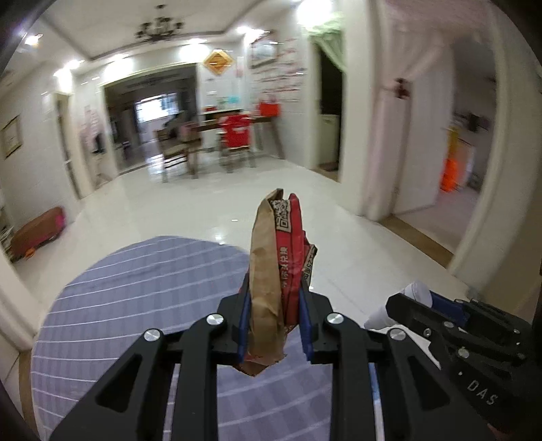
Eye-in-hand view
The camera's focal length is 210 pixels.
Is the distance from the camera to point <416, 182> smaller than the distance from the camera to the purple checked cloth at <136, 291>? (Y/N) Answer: N.
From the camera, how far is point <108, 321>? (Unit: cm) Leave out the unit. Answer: 22.5
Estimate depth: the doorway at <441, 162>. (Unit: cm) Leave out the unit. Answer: 159.7
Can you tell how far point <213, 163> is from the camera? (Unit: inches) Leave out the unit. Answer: 126.2
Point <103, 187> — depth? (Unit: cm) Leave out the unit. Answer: 288.9
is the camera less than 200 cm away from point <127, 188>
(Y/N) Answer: N.
